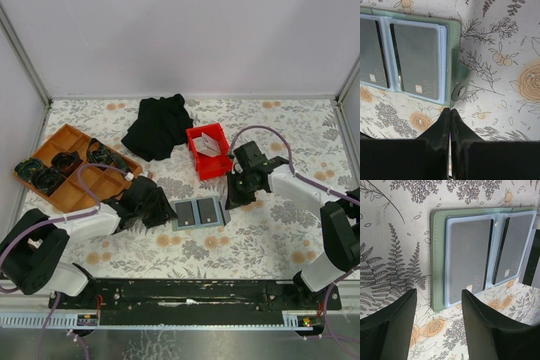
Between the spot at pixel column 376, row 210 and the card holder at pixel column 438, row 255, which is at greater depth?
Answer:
card holder at pixel column 438, row 255
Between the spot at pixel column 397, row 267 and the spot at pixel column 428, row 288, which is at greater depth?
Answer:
spot at pixel column 428, row 288
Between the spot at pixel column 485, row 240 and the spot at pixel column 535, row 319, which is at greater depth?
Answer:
spot at pixel column 535, row 319
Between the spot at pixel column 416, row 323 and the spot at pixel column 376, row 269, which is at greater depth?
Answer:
spot at pixel column 416, row 323
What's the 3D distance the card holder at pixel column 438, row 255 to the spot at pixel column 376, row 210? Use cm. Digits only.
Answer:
6.4
